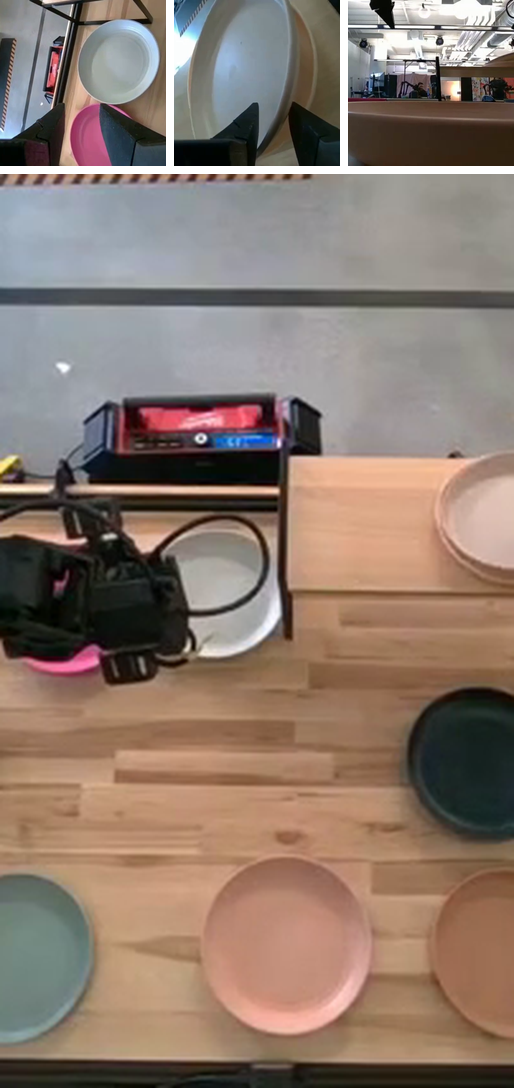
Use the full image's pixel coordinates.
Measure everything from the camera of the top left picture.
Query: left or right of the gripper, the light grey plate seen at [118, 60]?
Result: right
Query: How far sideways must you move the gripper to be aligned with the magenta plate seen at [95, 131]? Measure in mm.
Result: right 54 millimeters
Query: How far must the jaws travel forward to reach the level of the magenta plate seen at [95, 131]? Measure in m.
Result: approx. 0.23 meters
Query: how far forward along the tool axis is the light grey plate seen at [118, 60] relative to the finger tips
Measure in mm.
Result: approx. 264 millimeters
